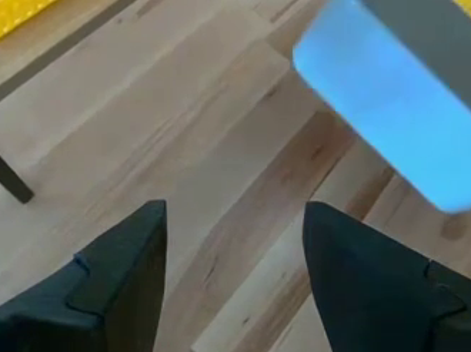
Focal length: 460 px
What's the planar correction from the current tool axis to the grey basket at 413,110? Right: 5.0 inches; down: 1.1 inches.
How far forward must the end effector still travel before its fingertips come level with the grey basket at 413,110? ~7.7 inches.
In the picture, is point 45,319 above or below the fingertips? Below.
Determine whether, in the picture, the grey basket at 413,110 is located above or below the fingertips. Above.
